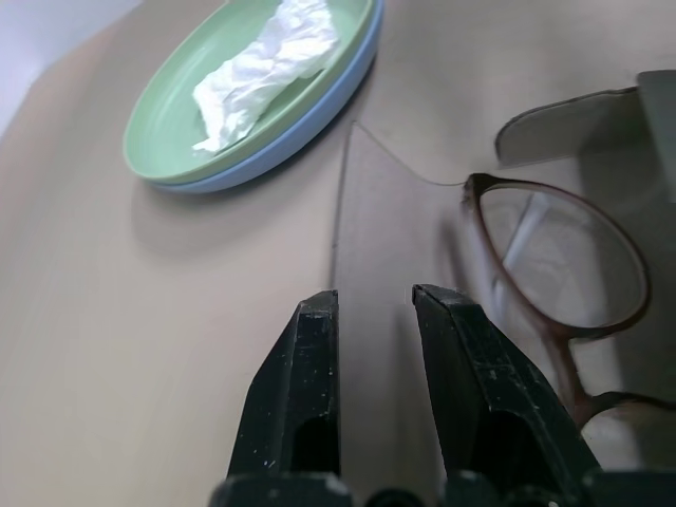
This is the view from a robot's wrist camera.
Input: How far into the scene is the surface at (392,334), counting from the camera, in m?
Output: Its depth is about 0.122 metres.
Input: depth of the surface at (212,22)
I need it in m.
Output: Its depth is about 0.294 metres.
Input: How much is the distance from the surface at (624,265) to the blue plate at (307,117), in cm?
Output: They're about 13.8 centimetres apart.
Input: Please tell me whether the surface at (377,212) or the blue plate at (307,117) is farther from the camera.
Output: The blue plate at (307,117) is more distant.
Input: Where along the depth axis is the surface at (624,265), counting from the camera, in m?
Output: 0.113 metres, roughly.
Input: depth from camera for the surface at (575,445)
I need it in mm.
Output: Its depth is about 59 millimetres.
